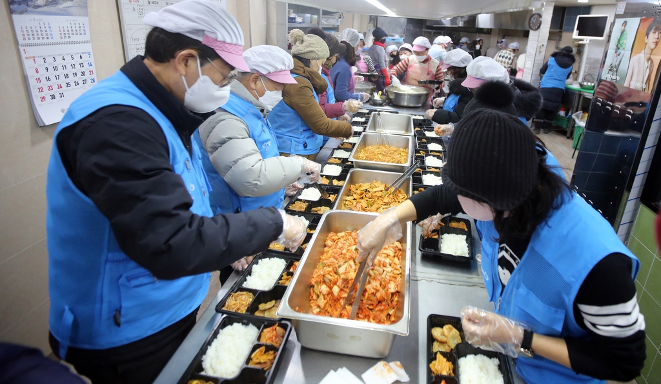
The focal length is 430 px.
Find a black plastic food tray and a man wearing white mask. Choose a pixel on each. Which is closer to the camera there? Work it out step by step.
Black plastic food tray: at (257, 293), depth ~ 129.1 cm
Man wearing white mask: at (251, 139), depth ~ 155.4 cm
Compare the depths: 129.1 < 155.4
Closer: black plastic food tray
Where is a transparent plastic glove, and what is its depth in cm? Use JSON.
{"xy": [492, 331], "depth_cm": 103.0}
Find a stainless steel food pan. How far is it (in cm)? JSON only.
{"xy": [343, 327], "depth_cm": 109.5}
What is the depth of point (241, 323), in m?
1.21
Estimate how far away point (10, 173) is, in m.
1.65
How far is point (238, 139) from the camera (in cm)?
151.7
